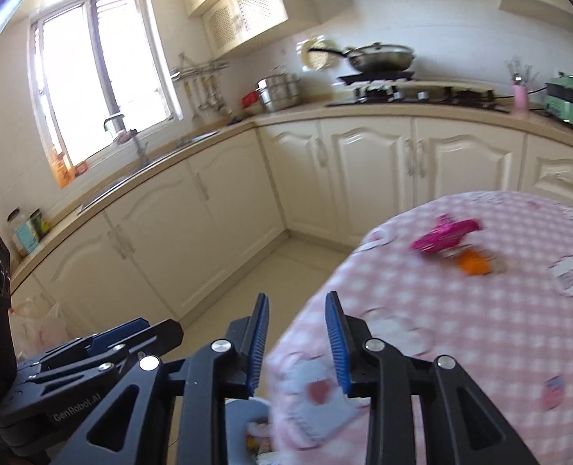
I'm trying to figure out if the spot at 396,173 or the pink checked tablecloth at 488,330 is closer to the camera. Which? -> the pink checked tablecloth at 488,330
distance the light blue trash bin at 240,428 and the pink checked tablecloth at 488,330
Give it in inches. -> roughly 30.5 inches
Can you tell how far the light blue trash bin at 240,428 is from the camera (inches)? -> roughly 22.7 inches
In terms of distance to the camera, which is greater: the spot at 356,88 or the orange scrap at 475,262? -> the spot at 356,88
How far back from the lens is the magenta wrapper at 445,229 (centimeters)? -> roughly 20.4 centimeters
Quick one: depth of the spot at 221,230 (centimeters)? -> roughly 118.2 centimeters
